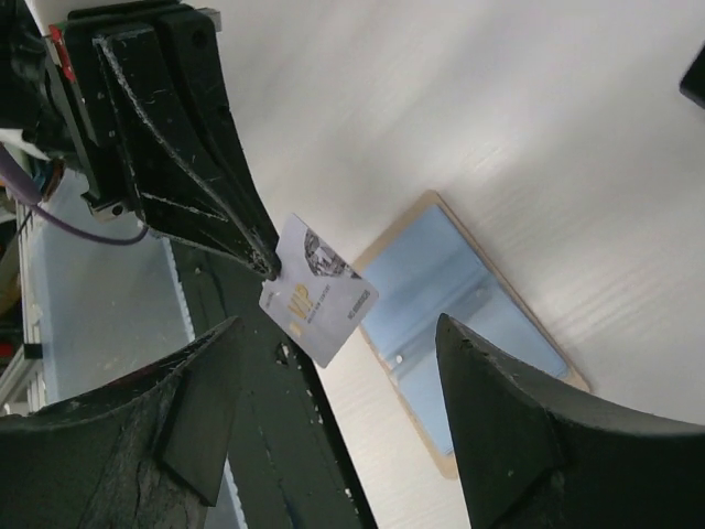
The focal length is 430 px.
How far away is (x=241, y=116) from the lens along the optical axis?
1.493 feet

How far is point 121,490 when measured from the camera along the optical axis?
66mm

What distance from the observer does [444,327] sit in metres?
0.139

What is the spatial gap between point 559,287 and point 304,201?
0.220 meters

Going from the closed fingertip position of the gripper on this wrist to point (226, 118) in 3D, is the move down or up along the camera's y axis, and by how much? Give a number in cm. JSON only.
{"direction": "up", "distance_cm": 9.2}

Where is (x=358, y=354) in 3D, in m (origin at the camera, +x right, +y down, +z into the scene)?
(0.005, 0.063, 0.319)

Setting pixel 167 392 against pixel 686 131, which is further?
pixel 686 131

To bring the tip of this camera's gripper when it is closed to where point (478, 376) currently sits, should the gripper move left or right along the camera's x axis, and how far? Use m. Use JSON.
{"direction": "right", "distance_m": 0.034}

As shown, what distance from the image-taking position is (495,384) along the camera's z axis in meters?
0.092

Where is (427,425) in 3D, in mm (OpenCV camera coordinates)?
(48, 101, 275)

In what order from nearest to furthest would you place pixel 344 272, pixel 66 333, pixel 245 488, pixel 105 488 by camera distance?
pixel 105 488, pixel 344 272, pixel 245 488, pixel 66 333

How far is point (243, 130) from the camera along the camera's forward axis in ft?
1.473

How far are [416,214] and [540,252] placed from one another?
0.087 metres

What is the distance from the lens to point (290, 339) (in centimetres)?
36.4

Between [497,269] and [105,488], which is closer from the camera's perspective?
[105,488]

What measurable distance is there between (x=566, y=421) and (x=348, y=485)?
27.8cm

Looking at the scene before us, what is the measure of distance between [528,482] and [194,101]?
193 millimetres

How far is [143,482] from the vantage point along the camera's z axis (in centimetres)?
7.3

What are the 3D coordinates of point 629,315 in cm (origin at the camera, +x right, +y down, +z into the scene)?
(14.1, 2.4, 21.7)

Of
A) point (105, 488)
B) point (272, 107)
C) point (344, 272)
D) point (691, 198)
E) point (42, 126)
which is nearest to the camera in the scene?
point (105, 488)

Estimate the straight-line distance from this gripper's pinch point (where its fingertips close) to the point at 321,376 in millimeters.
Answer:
200

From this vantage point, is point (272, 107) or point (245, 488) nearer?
point (245, 488)

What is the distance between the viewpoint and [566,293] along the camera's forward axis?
9.31 inches

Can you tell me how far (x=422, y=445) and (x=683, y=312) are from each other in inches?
6.46

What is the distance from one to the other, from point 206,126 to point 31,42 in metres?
0.108

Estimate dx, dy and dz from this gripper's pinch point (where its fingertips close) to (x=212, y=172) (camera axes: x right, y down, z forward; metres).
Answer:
(-0.061, -0.064, 0.050)

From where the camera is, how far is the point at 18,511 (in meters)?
0.050
